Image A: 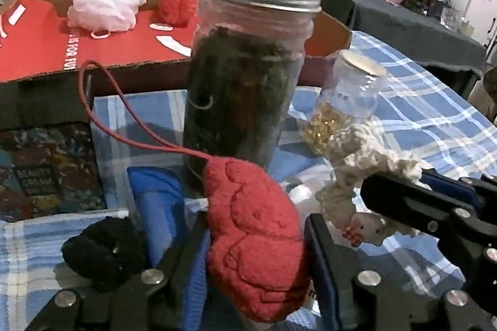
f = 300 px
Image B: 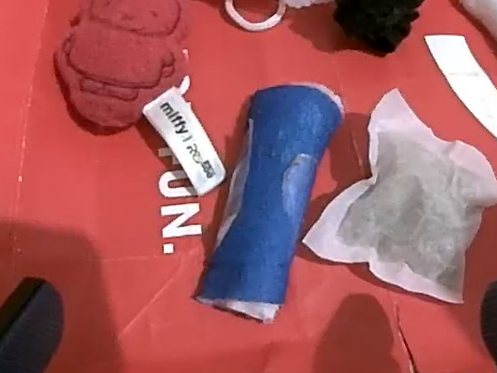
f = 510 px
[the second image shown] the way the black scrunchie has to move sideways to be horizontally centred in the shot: left.
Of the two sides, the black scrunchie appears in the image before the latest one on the left.
